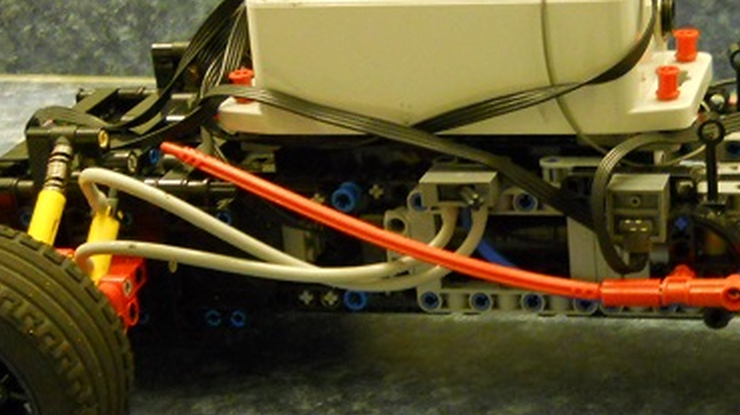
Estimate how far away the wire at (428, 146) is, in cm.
51.3
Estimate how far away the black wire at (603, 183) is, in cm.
49.7
